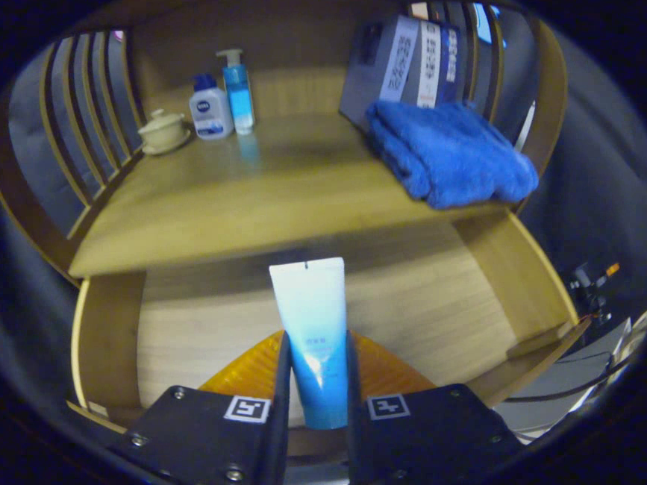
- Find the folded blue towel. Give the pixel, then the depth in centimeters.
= (448, 152), 19.1 centimetres
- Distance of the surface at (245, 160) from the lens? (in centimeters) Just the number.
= 28.7
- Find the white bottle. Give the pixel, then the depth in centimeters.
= (210, 107), 30.0 centimetres
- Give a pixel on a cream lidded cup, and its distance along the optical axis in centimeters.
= (163, 131), 28.6 centimetres
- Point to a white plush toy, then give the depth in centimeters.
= Not found
